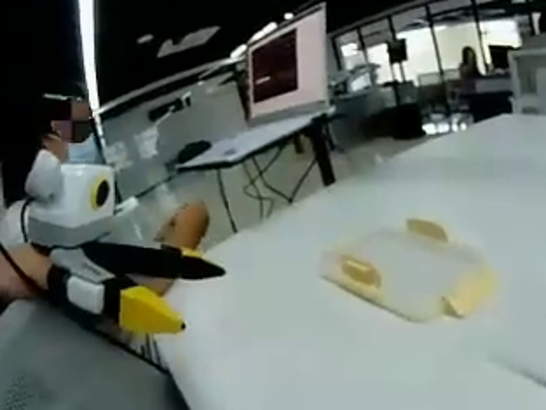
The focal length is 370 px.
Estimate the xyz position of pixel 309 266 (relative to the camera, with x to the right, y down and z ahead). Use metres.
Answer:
(0.045, 0.074, 0.448)

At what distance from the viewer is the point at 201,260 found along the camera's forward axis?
0.343m

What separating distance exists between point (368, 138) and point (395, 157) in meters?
4.342

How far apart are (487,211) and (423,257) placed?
0.135 metres

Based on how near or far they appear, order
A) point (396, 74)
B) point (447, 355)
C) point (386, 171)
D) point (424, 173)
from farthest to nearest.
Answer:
point (396, 74) > point (386, 171) > point (424, 173) > point (447, 355)

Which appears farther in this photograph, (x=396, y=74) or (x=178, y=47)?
(x=178, y=47)

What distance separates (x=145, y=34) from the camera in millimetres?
4713

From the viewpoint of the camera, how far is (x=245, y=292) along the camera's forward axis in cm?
44.6

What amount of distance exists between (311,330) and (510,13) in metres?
5.547

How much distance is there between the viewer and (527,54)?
5.888 feet

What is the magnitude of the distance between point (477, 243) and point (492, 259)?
4.2 centimetres

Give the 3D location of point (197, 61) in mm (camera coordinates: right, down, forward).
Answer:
(-1292, -2273, 5528)

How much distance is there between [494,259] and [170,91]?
18.853ft

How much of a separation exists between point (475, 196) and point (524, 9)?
5.237 metres

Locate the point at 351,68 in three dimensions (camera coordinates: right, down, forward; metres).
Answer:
(1.084, -2.171, 5.488)

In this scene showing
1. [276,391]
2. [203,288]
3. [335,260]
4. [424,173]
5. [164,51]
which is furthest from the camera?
[164,51]

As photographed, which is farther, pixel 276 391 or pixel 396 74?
pixel 396 74

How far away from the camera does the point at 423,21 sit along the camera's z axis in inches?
186.28

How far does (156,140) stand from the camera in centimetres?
524.4

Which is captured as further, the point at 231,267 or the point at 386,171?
the point at 386,171

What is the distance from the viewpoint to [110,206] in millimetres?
321

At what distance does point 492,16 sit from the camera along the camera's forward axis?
4115 millimetres

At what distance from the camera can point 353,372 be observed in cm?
25.0
